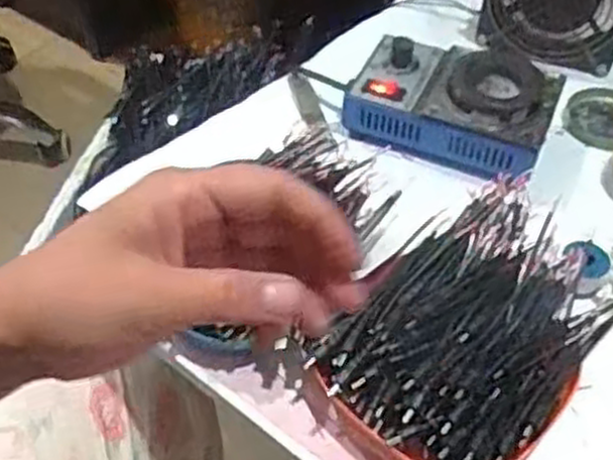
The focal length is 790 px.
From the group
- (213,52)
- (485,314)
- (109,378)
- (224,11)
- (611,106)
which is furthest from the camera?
(224,11)

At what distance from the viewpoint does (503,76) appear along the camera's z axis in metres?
0.60

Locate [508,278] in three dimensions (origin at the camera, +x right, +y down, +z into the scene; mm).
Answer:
(119, 29, 469)

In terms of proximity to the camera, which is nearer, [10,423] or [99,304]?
[99,304]

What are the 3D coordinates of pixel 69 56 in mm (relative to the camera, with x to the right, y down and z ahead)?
(-449, -327, 1485)

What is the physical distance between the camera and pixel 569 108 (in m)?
0.65

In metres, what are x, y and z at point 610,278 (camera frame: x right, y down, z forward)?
(0.196, 0.031, 0.514)

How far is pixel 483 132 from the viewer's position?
57.8 centimetres

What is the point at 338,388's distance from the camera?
16.93 inches

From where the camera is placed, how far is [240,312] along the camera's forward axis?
290 mm

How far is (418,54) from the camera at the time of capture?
63.0 cm

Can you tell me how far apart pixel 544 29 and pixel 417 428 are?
41.5 cm

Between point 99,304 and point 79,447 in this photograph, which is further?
point 79,447

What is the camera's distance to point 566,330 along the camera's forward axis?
1.531 ft

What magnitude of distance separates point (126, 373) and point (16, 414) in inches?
3.22

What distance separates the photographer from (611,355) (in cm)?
50.0

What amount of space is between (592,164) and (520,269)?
0.19 m

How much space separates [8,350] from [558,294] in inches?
12.57

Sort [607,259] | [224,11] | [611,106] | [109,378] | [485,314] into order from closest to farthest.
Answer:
[485,314] < [607,259] < [109,378] < [611,106] < [224,11]

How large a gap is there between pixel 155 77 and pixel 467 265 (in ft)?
2.38

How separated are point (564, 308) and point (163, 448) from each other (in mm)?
324

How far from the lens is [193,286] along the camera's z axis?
28.4cm

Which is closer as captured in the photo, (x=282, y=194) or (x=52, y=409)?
(x=282, y=194)
